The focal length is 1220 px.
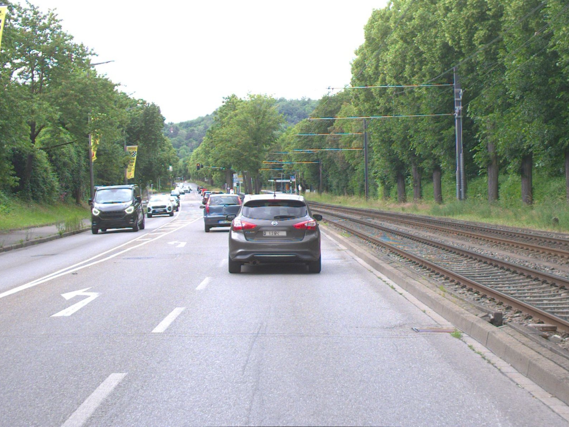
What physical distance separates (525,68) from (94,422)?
1780 inches

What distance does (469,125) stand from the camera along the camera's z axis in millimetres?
70581

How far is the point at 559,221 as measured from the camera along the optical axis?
42986 mm

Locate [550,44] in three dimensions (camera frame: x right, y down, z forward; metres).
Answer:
(10.94, -6.90, 50.07)

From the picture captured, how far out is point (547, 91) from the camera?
50.9m

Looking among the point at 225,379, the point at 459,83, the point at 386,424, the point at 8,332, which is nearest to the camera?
the point at 386,424

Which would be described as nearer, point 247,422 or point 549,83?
point 247,422

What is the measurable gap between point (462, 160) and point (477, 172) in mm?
1320

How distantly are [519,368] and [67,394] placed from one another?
13.3 ft

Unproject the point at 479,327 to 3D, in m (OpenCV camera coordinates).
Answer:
(2.10, 1.21, 13.07)

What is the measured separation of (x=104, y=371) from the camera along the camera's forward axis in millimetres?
10230

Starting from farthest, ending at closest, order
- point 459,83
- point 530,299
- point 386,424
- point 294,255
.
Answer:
1. point 459,83
2. point 294,255
3. point 530,299
4. point 386,424

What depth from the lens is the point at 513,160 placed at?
7146cm

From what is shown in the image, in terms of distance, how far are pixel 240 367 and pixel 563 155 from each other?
138 feet

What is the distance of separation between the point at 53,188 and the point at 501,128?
92.2ft

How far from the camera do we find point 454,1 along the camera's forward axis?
65160 mm

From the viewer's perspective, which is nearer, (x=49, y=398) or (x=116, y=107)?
(x=49, y=398)

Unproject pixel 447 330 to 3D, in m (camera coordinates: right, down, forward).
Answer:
(1.83, 1.31, 13.70)

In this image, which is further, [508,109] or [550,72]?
[508,109]

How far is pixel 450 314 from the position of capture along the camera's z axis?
1520cm

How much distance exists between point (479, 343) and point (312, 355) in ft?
6.65

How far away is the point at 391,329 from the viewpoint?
1364 cm

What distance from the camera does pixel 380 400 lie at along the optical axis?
29.2ft
